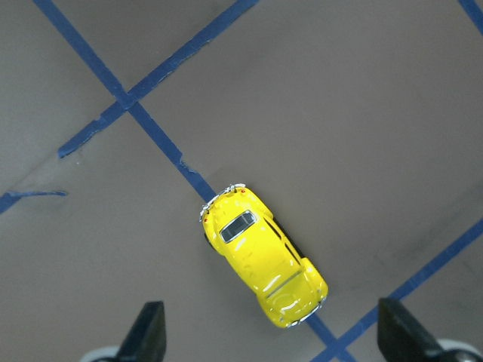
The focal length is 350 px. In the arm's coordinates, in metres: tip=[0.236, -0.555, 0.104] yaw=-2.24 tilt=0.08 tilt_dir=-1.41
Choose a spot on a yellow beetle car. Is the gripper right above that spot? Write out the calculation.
Yellow beetle car: at (242, 230)
Going straight down, the gripper lands at: (256, 267)
Gap right in the image ~ -0.007 m
Gap up in the image ~ 0.024 m
Image right, in the arm's axes = (cos(yaw), sin(yaw)) = (cos(-2.24), sin(-2.24)) = (-0.620, -0.784)
Image up, in the arm's axes = (-sin(yaw), cos(yaw)) = (0.784, -0.620)
Move = gap right * image right + gap up * image up = -0.007 * (-0.620, -0.784) + 0.024 * (0.784, -0.620) = (0.023, -0.009) m
Goal = tip + move = (0.236, -0.555) + (0.023, -0.009) = (0.259, -0.564) m
Distance to move = sqrt(0.023**2 + (-0.009)**2) = 0.025 m
Lined up (within 0.02 m)? 0.025 >= 0.02, so no
